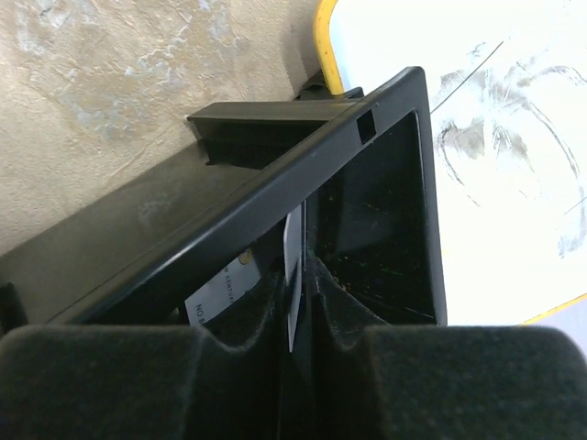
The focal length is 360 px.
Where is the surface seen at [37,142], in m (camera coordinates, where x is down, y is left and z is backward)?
(-0.025, 0.079, -0.106)

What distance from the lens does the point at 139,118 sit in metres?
0.127

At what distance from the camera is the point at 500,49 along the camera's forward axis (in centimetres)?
16.5

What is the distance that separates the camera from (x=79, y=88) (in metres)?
0.111

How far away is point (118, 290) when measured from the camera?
0.199 feet

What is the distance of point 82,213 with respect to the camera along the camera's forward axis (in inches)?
4.61

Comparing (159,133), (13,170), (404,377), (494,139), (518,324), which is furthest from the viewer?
(518,324)

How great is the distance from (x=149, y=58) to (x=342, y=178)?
0.084 metres

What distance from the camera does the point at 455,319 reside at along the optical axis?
0.272 m

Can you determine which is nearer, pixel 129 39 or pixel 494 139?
pixel 129 39

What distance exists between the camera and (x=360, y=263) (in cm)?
17.5

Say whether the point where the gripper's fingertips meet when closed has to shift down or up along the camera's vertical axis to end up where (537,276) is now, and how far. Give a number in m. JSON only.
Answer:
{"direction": "down", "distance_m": 0.024}

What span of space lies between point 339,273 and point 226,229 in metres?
0.127

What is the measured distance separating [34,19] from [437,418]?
0.438 ft

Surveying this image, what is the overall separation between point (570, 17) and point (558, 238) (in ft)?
0.498

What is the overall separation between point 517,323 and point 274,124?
11.69 inches

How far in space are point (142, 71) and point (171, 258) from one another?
89 mm

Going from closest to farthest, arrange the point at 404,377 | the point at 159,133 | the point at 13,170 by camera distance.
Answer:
the point at 404,377 → the point at 13,170 → the point at 159,133

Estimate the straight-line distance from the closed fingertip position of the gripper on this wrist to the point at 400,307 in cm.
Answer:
5.9

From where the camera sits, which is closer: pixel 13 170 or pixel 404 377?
pixel 404 377

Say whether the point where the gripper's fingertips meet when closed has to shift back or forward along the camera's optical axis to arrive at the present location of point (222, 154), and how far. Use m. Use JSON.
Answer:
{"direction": "back", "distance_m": 0.030}

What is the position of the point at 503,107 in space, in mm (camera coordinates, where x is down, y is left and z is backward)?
(-60, -104, -183)

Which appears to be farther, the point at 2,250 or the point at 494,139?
the point at 494,139

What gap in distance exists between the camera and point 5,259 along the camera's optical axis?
10.6 centimetres

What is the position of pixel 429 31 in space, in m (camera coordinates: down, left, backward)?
(-0.082, -0.055, -0.151)

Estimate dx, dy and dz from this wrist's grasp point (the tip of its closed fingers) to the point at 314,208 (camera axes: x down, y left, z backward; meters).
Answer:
(-0.024, -0.008, -0.025)

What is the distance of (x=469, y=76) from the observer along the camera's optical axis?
0.550 ft
